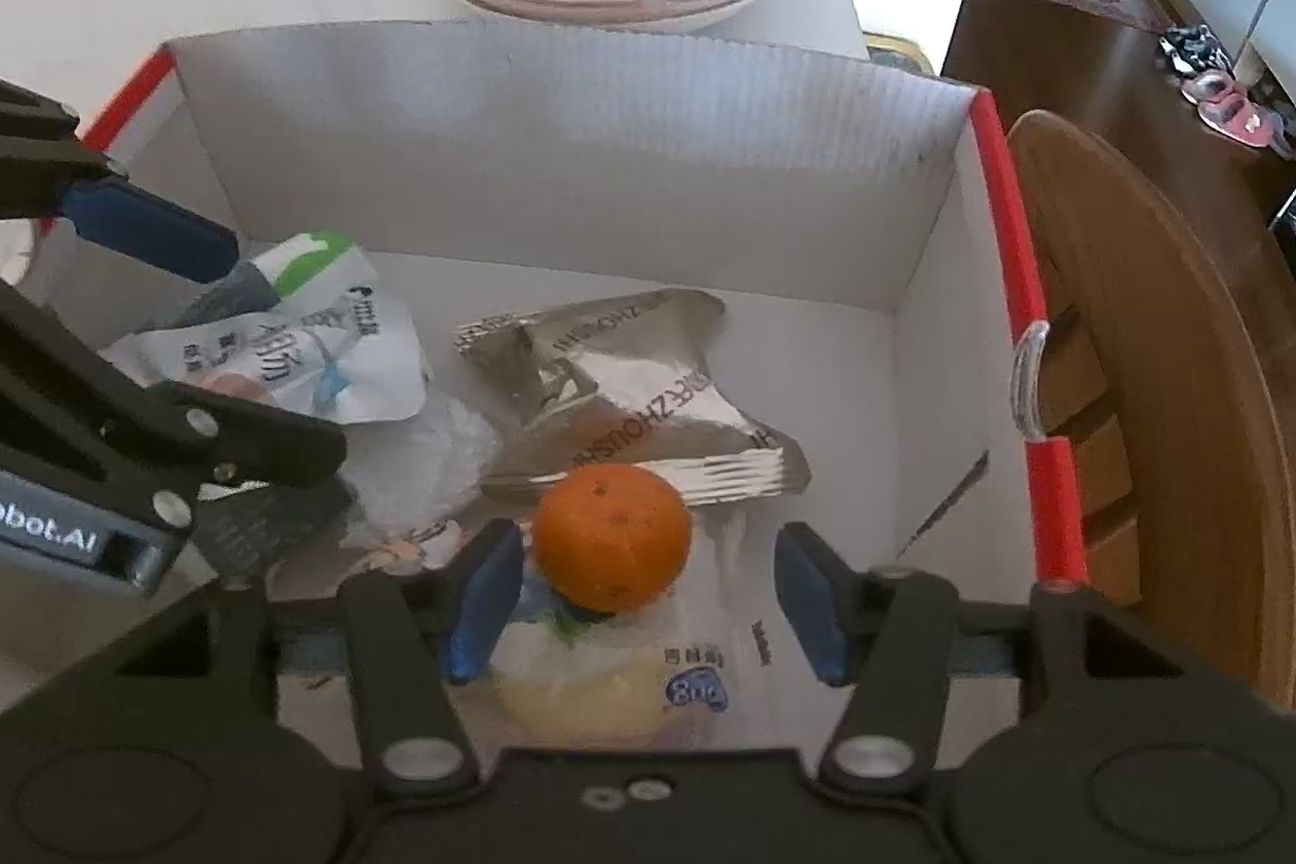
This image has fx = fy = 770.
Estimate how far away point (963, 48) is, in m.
1.745
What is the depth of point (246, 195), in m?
0.274
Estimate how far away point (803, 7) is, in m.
0.412
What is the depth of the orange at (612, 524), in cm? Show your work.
Actual size ≈ 3.4 cm
Edge pixels: (612, 464), (612, 612)
Size in pixels = 612 - 464 = 148 px
Distance = focal length × actual size / size in pixels = 770 × 3.4 / 148 = 17.7 cm
